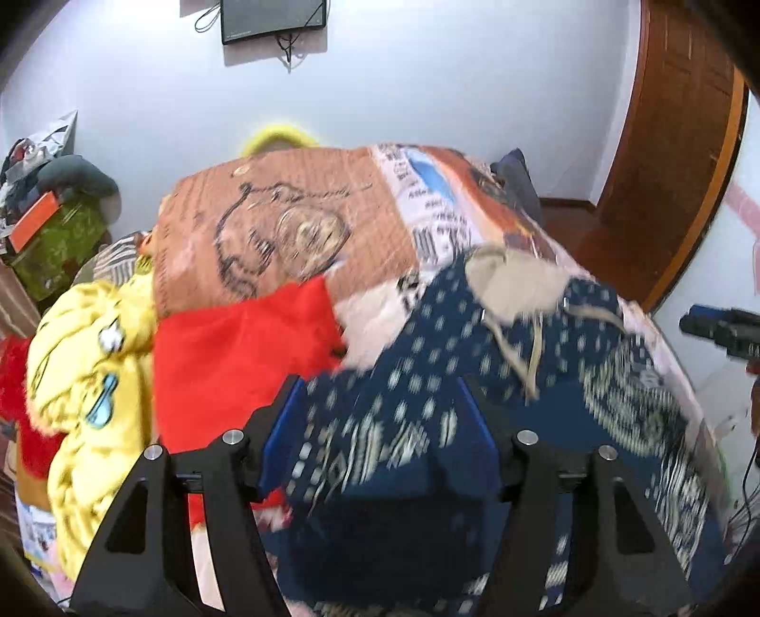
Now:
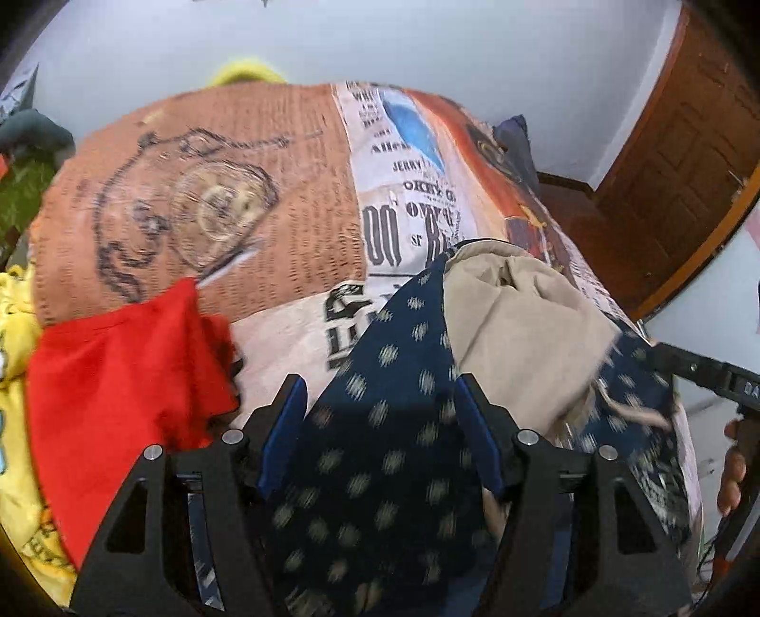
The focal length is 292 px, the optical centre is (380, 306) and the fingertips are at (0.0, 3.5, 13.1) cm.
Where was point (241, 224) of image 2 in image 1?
[325, 248]
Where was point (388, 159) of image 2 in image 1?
[420, 201]
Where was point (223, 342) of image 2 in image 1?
[332, 316]
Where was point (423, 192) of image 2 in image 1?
[445, 220]
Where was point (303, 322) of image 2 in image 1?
[384, 297]
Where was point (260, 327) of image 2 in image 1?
[355, 304]
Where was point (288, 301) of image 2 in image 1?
[373, 286]
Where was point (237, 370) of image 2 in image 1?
[342, 332]
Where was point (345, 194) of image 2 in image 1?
[397, 224]
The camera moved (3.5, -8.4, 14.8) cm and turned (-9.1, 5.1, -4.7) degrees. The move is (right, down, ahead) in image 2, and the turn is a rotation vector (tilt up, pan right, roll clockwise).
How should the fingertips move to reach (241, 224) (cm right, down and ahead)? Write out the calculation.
Match in image 1: (325, 248)
Lens distortion: too large to triangulate
Estimated depth ~ 27.9 cm
Right of the camera ~ -15.0 cm
Down from the camera ~ -8.8 cm
From the fingertips = (right, down, depth) - fingertips = (-15.0, -8.8, 27.9) - (0.0, 3.5, 13.1) = (-15.0, -12.3, 14.8) cm
Between the fingers? no
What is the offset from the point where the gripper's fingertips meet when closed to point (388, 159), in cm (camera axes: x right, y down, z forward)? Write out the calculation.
Match in image 1: (420, 201)
Lens distortion: too large to triangulate
Estimated depth ~ 28.1 cm
Right of the camera ~ 0.8 cm
Down from the camera ~ -15.5 cm
From the fingertips = (right, down, depth) - fingertips = (0.8, -15.5, 28.1) - (0.0, 3.5, 13.1) = (0.8, -19.0, 15.0) cm
Between the fingers? no
